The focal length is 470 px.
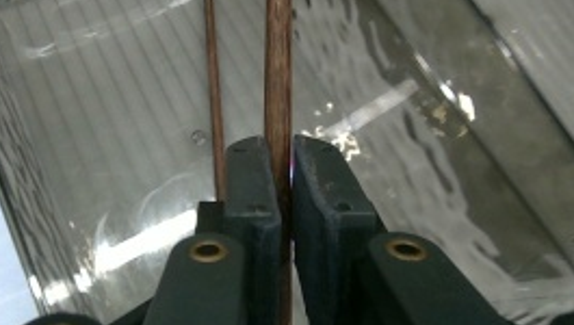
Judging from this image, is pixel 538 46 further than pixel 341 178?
Yes

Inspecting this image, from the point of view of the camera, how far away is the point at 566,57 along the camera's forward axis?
0.943 feet

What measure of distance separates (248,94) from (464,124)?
0.112 m

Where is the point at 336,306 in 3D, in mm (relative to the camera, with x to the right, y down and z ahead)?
(8, 24, 80)

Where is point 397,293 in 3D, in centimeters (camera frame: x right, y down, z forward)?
(1.4, 1.7, 6.4)

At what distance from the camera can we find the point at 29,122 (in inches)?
8.61

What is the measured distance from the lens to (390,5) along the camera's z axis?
9.31 inches

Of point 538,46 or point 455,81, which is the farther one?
point 538,46

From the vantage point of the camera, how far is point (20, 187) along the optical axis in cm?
16.0

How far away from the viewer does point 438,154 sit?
193 millimetres

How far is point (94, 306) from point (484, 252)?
0.531ft

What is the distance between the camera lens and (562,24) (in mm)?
296

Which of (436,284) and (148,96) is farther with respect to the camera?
(148,96)

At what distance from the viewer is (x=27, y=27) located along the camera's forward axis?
23.5 centimetres

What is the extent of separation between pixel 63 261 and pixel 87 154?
0.060 m

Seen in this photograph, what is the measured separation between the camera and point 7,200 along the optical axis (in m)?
0.137

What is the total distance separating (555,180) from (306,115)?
112mm

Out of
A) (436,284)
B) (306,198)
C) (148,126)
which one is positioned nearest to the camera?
(436,284)

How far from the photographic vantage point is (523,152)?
0.197 metres

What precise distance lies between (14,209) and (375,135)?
0.158m

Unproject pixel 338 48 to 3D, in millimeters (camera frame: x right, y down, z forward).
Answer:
(24, -54, 223)

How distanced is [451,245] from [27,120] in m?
0.207

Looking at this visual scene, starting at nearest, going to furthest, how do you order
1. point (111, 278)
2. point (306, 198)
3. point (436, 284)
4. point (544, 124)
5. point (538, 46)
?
point (436, 284)
point (306, 198)
point (544, 124)
point (111, 278)
point (538, 46)
